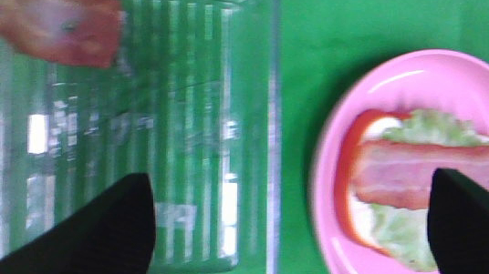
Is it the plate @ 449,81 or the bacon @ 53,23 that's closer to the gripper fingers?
Pretty sure it's the bacon.
